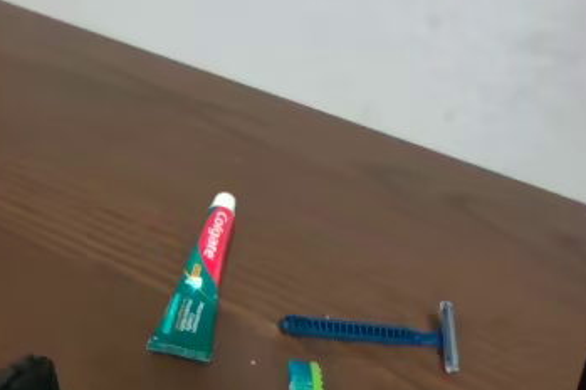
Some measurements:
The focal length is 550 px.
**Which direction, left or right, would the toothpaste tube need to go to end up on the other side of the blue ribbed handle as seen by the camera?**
right

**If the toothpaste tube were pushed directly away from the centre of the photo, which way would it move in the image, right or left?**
left

